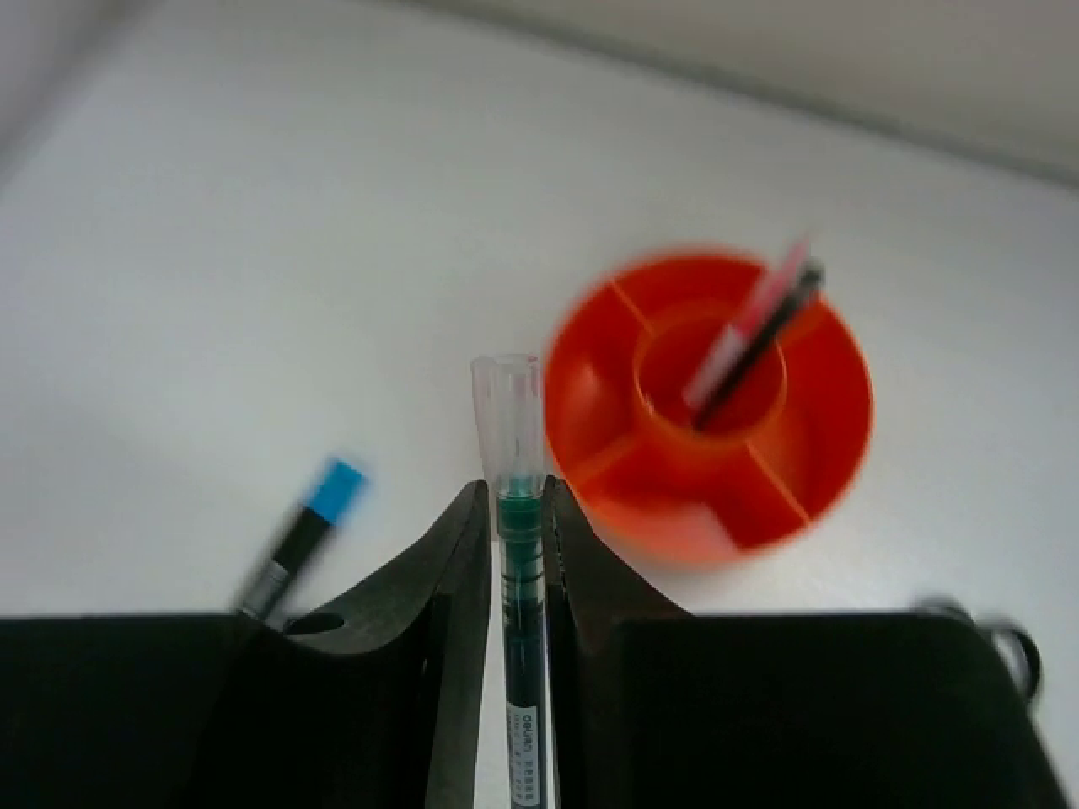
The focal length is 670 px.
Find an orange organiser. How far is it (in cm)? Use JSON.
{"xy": [732, 489], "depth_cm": 31.2}
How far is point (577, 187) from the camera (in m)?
0.47
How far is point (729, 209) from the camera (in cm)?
44.7
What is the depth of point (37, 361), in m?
0.46
